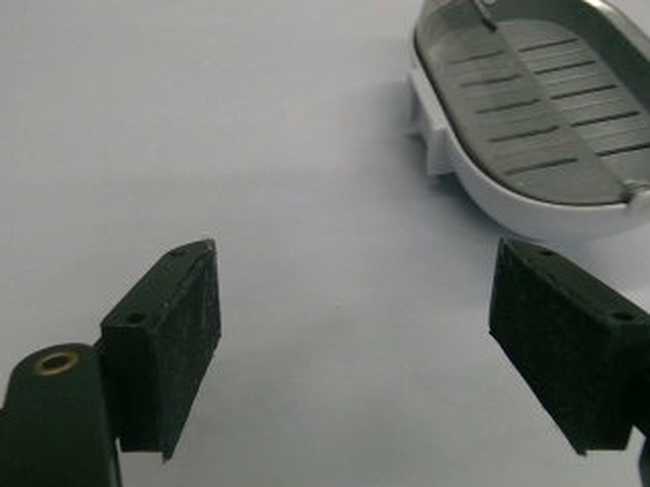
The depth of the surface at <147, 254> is 14.8 cm.
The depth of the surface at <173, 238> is 15.3 cm.
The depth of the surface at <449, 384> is 13.8 cm.
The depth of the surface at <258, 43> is 22.9 cm.
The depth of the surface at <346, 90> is 21.7 cm.
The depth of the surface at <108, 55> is 20.5 cm.
